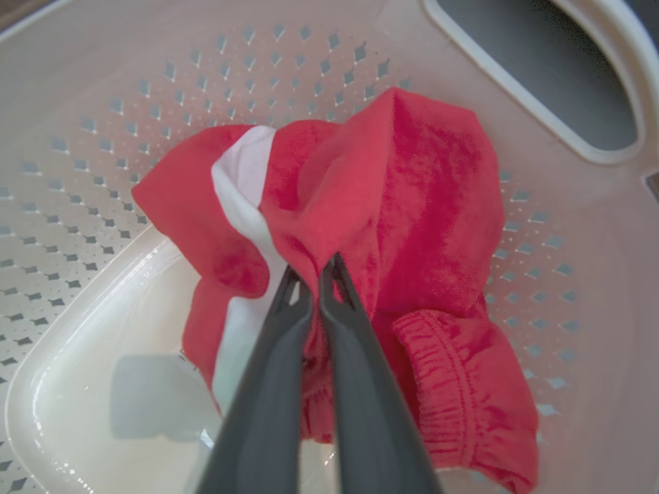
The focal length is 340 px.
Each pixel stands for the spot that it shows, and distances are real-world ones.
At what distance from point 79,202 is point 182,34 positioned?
3.38 inches

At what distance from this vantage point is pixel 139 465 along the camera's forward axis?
0.185 metres

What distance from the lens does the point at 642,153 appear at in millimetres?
103

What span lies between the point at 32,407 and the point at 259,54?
224mm

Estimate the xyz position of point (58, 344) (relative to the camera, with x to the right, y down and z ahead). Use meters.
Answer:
(-0.155, 0.056, 0.185)

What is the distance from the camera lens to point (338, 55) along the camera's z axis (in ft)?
0.452

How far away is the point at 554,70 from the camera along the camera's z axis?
105mm

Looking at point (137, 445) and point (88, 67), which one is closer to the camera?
point (88, 67)

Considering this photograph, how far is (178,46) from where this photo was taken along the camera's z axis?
0.123 metres

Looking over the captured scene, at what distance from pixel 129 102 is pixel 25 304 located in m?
0.113

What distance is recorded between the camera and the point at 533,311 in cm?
15.5

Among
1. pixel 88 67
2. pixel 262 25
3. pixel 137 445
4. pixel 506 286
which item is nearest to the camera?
pixel 88 67

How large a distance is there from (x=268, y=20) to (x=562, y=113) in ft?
0.372

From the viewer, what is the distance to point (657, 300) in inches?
4.42

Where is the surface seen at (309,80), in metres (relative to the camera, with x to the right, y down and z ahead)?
(-0.009, -0.077, 0.152)

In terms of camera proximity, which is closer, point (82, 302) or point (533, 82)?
point (533, 82)

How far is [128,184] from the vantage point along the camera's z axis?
0.160 meters

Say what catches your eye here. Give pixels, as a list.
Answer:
- pale label (184, 360)
- clothing (414, 199)
